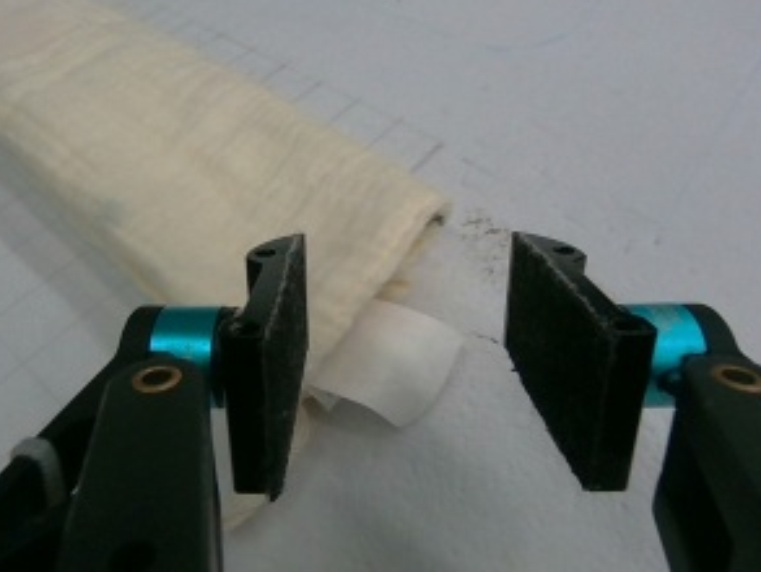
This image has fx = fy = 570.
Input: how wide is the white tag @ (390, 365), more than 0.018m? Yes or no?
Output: yes
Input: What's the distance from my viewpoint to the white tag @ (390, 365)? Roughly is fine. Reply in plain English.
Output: The white tag @ (390, 365) lies at roughly 15cm from the camera.
